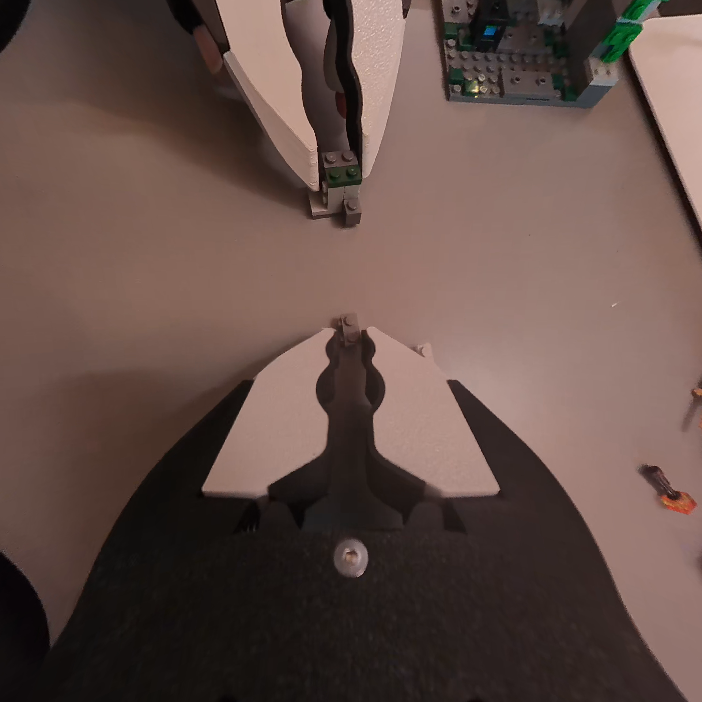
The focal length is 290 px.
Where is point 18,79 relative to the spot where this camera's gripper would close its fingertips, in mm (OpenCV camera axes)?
(-173, -133, 9)

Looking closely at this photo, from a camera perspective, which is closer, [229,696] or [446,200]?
[229,696]

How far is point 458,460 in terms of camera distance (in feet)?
0.229

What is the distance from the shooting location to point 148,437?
0.133 m

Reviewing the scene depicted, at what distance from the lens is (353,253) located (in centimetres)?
15.7

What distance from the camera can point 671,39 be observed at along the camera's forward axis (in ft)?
0.649

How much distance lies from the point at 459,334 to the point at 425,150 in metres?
0.110

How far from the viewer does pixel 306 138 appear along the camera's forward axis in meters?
0.123

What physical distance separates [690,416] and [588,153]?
164mm

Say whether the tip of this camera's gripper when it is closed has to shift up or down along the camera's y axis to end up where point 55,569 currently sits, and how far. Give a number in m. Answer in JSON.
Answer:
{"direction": "down", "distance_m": 0.099}

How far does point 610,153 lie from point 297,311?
8.59 inches

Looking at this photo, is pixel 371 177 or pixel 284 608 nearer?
pixel 284 608

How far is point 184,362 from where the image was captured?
0.140m

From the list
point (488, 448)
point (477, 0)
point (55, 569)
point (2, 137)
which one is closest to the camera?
point (488, 448)

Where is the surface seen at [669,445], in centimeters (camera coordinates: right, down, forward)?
(17.0, 5.1, 15.7)

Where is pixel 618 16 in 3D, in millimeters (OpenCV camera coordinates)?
(141, -177, 155)

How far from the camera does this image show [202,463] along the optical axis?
6.9 centimetres

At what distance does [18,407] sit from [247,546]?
15.1cm

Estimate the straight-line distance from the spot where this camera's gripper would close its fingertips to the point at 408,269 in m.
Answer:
0.050

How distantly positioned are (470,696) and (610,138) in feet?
0.905

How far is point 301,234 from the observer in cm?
15.6

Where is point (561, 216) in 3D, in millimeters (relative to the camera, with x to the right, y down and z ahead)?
(124, -79, 173)

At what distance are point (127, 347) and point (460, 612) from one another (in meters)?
0.159

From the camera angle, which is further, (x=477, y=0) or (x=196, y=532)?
(x=477, y=0)

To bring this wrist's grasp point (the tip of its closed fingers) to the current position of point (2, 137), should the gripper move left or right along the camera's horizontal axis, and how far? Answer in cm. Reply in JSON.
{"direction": "left", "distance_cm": 17.5}

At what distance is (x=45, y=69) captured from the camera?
156 millimetres

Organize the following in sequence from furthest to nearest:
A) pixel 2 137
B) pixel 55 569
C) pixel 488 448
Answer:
pixel 2 137 > pixel 55 569 > pixel 488 448
